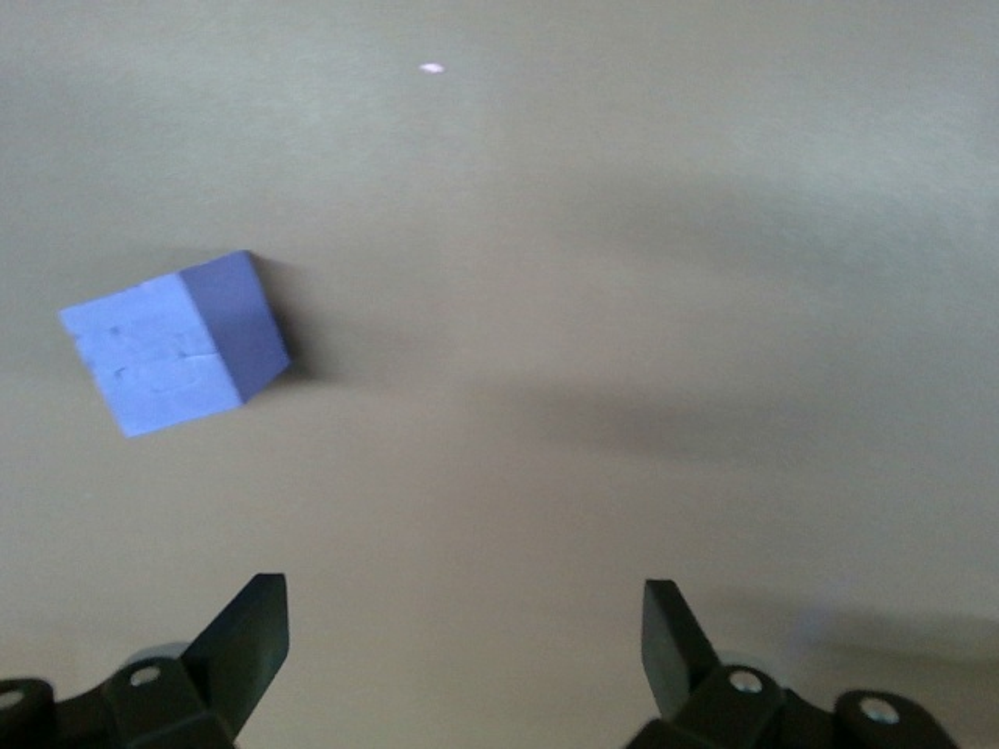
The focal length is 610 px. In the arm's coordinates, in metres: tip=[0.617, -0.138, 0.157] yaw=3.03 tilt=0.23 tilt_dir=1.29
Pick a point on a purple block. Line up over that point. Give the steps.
Purple block: pixel (174, 344)
Going straight down, the gripper lands at: (496, 402)
Error right in the picture ~ -0.131 m
Error up in the picture ~ 0.049 m
Picture right, in the arm's axes = (cos(yaw), sin(yaw)) = (cos(3.03), sin(3.03)) = (-0.994, 0.111)
Picture up, in the arm's axes = (-sin(yaw), cos(yaw)) = (-0.111, -0.994)
Move = error right * picture right + error up * picture up = -0.131 * (-0.994, 0.111) + 0.049 * (-0.111, -0.994) = (0.125, -0.063) m
Goal = tip + move = (0.617, -0.138) + (0.125, -0.063) = (0.742, -0.201) m
Distance to move = sqrt(0.125**2 + (-0.063)**2) = 0.140 m
Lined up before moving (within 0.02 m)? 0.140 >= 0.02, so no
